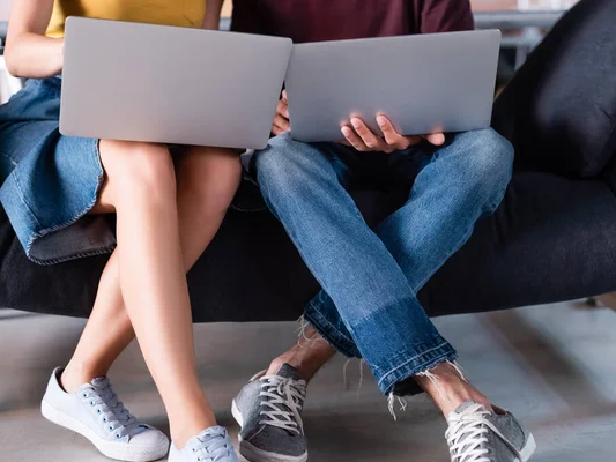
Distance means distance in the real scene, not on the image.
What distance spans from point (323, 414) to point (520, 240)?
413mm

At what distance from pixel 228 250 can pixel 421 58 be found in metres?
0.40

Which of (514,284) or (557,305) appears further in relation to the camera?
(557,305)

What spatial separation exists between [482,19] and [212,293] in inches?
48.8

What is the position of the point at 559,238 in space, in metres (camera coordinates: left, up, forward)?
(-0.39, -0.01, 1.27)

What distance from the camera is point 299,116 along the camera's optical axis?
3.75ft

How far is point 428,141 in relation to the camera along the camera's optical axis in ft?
4.19

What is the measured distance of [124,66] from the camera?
3.17ft

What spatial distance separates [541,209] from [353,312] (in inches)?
16.5

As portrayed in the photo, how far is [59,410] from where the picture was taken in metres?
1.18

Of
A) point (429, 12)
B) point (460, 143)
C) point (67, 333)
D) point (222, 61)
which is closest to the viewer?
point (222, 61)

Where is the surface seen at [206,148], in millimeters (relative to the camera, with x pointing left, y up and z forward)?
(140, 114, 1145)

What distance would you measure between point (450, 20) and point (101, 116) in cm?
68

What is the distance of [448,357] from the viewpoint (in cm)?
104

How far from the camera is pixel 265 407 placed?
1.15m

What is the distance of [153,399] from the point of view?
4.49 feet

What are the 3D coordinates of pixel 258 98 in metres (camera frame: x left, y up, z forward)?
(0.06, 0.17, 1.04)

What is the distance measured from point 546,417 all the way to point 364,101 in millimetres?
582

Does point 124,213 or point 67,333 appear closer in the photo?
point 124,213

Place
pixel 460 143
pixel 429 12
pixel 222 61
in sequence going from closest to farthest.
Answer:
pixel 222 61
pixel 460 143
pixel 429 12

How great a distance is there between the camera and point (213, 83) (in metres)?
1.00

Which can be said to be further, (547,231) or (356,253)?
(547,231)

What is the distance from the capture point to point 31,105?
1.30 metres
